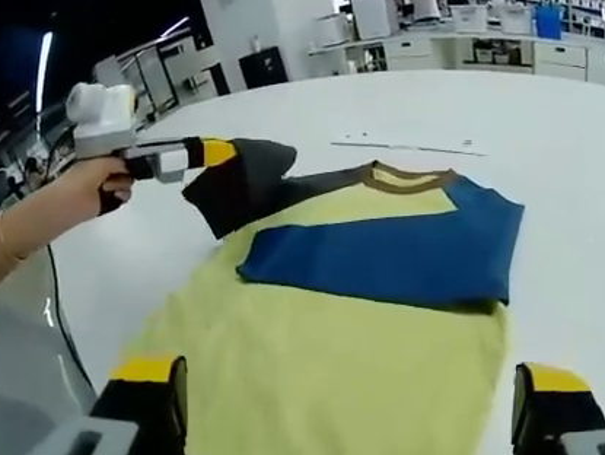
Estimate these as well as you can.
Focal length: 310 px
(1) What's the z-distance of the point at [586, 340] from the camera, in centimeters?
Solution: 15.4 centimeters
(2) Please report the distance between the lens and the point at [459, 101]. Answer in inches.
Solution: 23.4 inches
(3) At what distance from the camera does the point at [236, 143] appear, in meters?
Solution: 0.333 meters
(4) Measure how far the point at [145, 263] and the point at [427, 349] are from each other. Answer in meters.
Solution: 0.423 meters
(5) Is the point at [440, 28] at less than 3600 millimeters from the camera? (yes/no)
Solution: Yes
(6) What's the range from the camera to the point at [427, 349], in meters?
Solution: 0.214 meters
